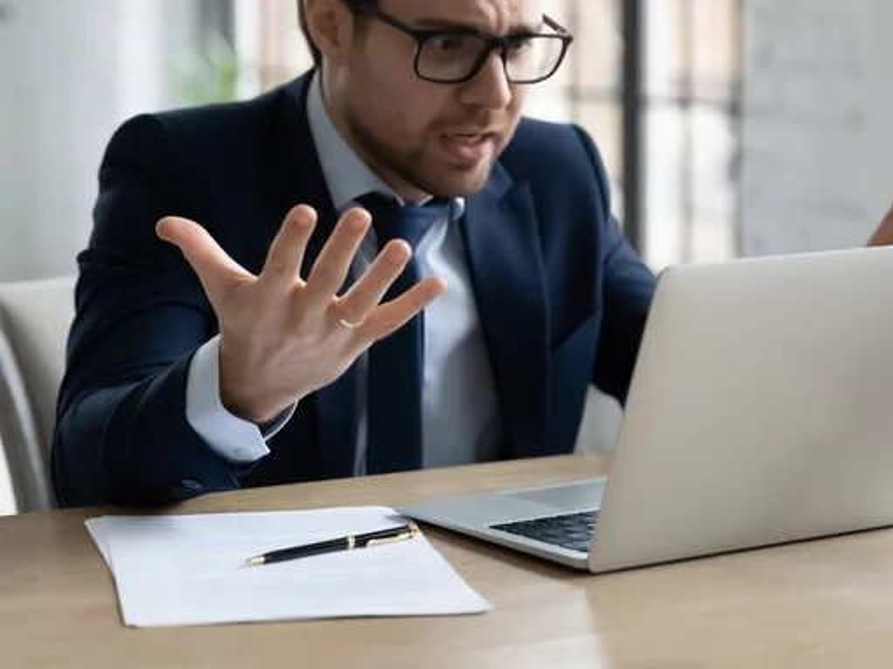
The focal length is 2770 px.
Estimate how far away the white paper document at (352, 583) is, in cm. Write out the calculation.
Edge pixels: (86, 522), (489, 608)
True size across the view ≈ 29.1 cm
Apparent size = sqrt((489 - 86)^2 + (608 - 522)^2) = 412 px
Depth = focal length * true size / apparent size = 2770 * 29.1 / 412 = 195.6 cm
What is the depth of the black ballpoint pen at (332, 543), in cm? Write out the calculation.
Edge pixels: (246, 563), (418, 528)
True size across the view ≈ 12.7 cm
Apparent size = sqrt((418 - 246)^2 + (563 - 528)^2) = 176 px
Depth = focal length * true size / apparent size = 2770 * 12.7 / 176 = 199.9 cm
